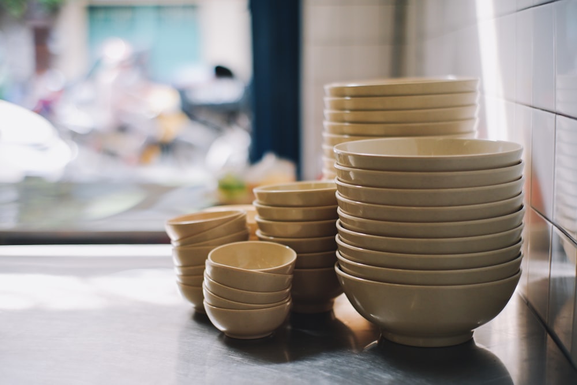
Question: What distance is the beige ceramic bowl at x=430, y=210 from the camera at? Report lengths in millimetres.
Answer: 951

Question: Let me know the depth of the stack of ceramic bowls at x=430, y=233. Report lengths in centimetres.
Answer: 95.3

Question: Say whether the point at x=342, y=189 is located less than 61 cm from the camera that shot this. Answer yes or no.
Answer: no

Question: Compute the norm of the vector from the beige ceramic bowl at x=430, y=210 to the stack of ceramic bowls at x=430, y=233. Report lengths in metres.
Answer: 0.023

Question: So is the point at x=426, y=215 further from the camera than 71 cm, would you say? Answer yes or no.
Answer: yes

